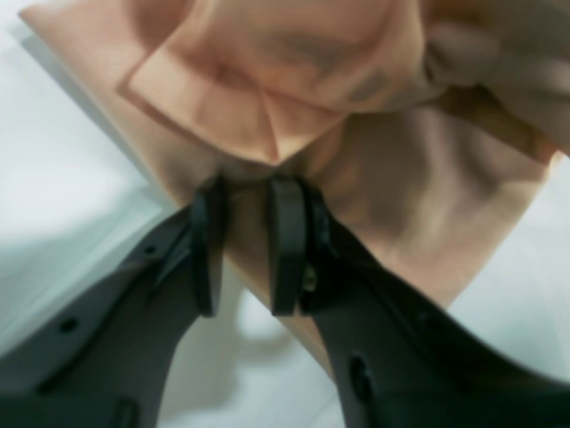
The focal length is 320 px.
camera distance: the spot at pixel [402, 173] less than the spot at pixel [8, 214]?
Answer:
no
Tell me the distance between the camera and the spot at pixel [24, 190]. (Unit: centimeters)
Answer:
roughly 9.5 cm
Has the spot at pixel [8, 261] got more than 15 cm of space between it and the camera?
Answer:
no
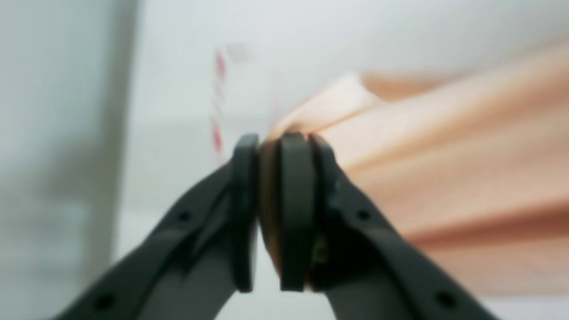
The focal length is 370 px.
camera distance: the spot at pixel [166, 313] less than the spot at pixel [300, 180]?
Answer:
yes
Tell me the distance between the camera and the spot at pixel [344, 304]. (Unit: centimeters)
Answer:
roughly 8.7 cm
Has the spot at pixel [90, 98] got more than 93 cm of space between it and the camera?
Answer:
no
